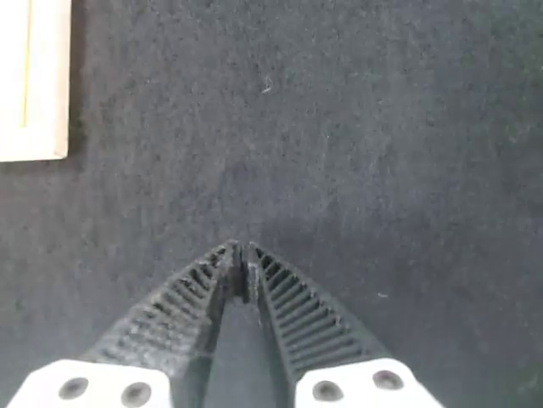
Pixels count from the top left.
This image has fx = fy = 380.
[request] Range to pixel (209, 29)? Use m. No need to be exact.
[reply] 0.15m.
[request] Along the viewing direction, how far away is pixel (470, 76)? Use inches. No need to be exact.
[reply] About 6in from the camera.
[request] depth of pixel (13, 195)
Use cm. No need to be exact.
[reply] The camera is 15cm from pixel (13, 195).
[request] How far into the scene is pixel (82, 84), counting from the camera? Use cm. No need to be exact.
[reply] The depth is 15cm.
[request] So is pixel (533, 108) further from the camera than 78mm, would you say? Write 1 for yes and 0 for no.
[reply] 1
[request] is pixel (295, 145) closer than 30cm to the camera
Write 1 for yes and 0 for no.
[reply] 1
